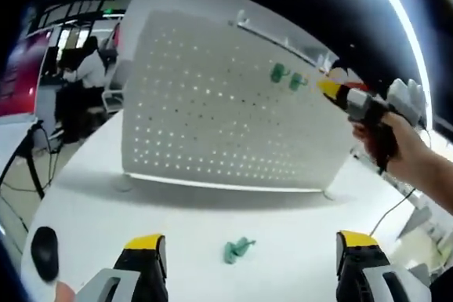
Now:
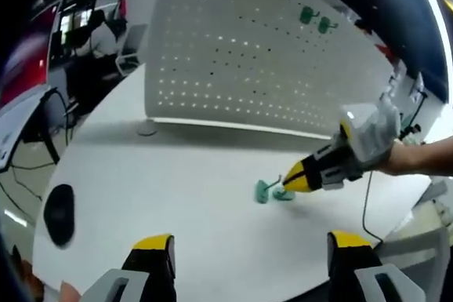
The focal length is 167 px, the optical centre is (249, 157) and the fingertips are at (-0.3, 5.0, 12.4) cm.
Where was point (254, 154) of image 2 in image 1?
[223, 215]
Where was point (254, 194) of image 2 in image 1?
[223, 255]
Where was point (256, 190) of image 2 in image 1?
[225, 251]
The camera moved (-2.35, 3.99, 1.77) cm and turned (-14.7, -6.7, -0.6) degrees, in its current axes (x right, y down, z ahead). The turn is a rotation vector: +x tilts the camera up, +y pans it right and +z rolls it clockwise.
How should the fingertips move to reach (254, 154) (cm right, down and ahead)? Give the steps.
Same point in image 1: (223, 215)
Lens distortion: too large to triangulate
Estimated depth ~ 36.1 cm
Right of the camera = (x - centre x) * depth / focal length = (254 - 249) * 36.1 / 167 = 1.1 cm
Down from the camera = (y - centre y) * depth / focal length = (154 - 157) * 36.1 / 167 = -0.6 cm
Offset = (right, down, depth) - fingertips = (1.1, -0.6, 36.1) - (-0.3, 5.0, 12.4) = (1.4, -5.6, 23.7) cm
If I closed now, would that point be between the fingertips? no
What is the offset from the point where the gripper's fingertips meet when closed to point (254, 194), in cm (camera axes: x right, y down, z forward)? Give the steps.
Same point in image 1: (223, 255)
Lens distortion: too large to triangulate
Estimated depth ~ 28.2 cm
Right of the camera = (x - centre x) * depth / focal length = (254 - 249) * 28.2 / 167 = 0.8 cm
Down from the camera = (y - centre y) * depth / focal length = (194 - 157) * 28.2 / 167 = 6.2 cm
Offset = (right, down, depth) - fingertips = (0.8, 6.2, 28.2) - (-0.3, 5.0, 12.4) = (1.1, 1.2, 15.8) cm
If I closed now, would that point be between the fingertips? no
